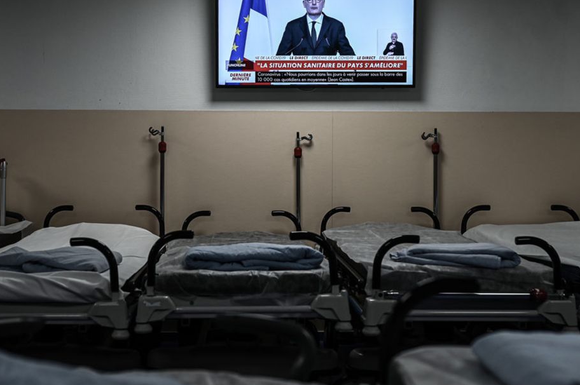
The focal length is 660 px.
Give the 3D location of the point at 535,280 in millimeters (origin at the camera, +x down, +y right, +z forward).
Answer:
(414, 1154, 3059)

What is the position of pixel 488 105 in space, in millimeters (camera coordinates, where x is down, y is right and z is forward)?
(-659, 1495, 4959)

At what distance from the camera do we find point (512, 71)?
16.2ft

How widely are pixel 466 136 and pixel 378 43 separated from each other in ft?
3.15

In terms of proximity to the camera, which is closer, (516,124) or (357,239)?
(357,239)

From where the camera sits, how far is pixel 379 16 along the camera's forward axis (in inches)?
190

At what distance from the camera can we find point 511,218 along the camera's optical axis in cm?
498

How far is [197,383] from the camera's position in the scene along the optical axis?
1.32m

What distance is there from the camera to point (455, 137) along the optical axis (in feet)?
16.2

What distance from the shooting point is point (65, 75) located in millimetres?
4918

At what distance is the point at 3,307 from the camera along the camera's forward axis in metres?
2.96

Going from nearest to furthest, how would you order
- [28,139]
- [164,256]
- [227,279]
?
[227,279] → [164,256] → [28,139]

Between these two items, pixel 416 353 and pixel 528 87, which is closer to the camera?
pixel 416 353

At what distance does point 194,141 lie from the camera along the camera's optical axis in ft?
16.2

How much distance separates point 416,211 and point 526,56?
143cm

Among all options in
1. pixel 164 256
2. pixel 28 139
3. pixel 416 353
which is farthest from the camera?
pixel 28 139

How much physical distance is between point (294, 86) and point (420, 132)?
1002 mm

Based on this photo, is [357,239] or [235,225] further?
[235,225]

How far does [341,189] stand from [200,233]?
43.6 inches

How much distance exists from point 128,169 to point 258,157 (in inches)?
38.0

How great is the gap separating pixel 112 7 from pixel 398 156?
2.36 m

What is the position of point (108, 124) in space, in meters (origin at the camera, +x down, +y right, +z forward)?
(-0.50, -1.33, 4.91)

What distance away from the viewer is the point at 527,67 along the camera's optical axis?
4.95 m
